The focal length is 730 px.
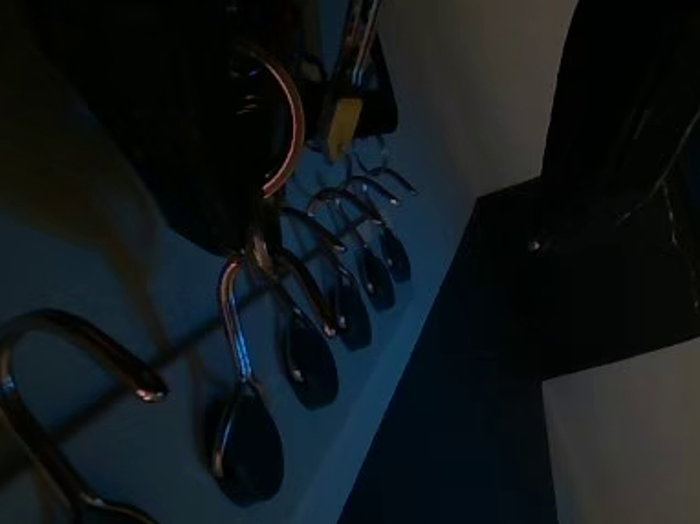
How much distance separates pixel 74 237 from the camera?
0.328 ft

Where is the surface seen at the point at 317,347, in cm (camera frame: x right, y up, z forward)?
(-0.8, -2.1, 17.2)

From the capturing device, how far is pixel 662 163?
0.09 metres

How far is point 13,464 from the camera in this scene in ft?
0.26

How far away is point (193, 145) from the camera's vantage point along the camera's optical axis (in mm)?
82

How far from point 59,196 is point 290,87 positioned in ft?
0.13

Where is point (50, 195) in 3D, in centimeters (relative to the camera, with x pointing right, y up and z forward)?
(-4.1, 0.9, 9.8)

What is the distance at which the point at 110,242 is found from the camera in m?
0.11

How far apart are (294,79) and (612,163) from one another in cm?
5.4

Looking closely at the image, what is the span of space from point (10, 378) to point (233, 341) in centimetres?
5.6

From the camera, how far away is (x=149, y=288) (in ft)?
0.37

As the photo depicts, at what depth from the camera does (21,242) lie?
0.294 ft

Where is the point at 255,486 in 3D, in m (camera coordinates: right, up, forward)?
(-0.016, -0.039, 0.123)

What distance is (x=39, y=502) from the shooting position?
0.08 m

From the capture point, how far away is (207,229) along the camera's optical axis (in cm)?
9.6
